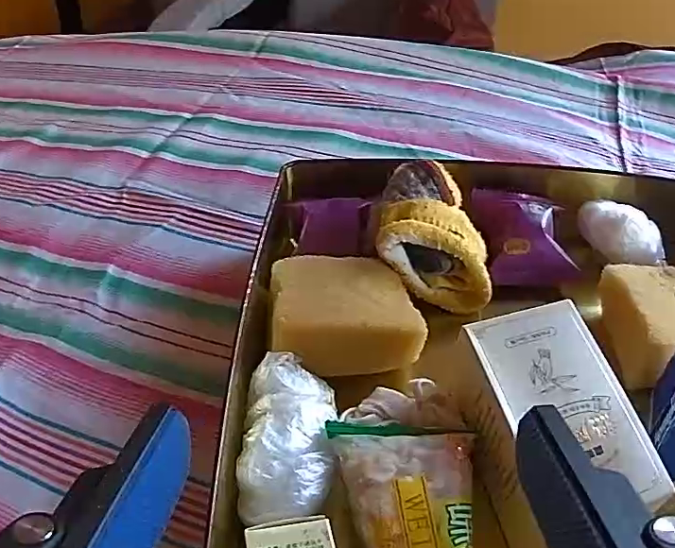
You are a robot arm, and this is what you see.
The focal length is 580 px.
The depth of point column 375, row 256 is 28.6 centimeters.
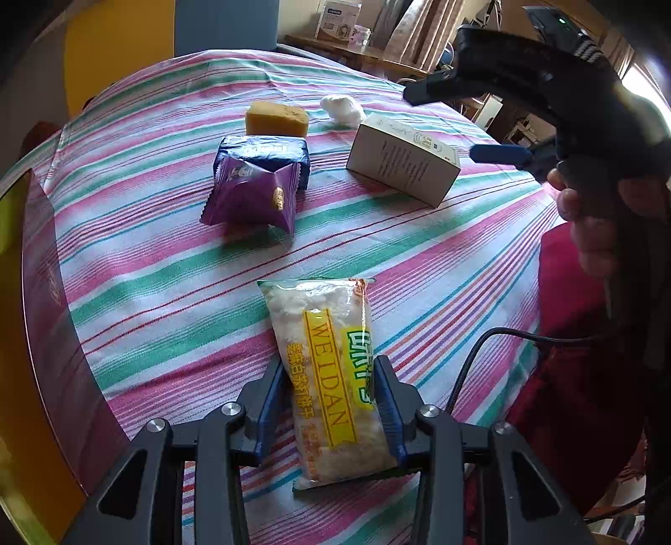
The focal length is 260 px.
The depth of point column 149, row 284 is 12.3 centimeters.
